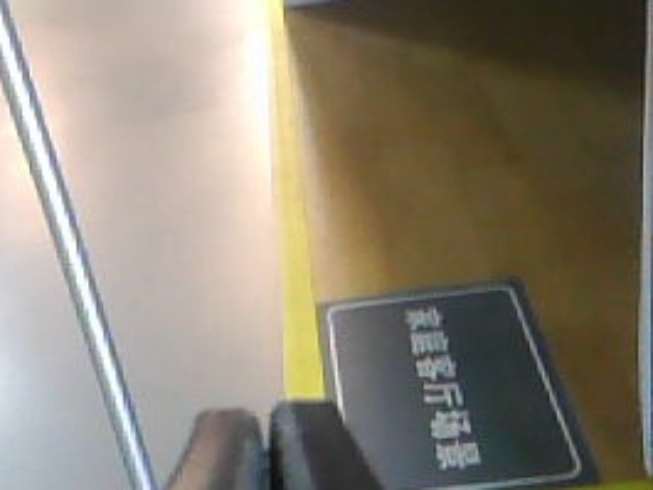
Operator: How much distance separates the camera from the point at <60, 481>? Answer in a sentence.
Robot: In camera coordinates, the point at <60, 481> has a depth of 151.7cm.
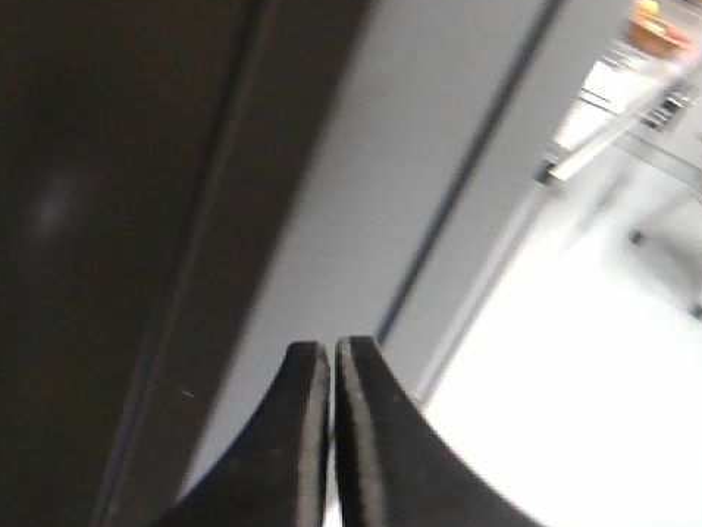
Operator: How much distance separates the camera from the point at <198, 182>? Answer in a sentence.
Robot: In camera coordinates, the point at <198, 182> has a depth of 52.6cm.
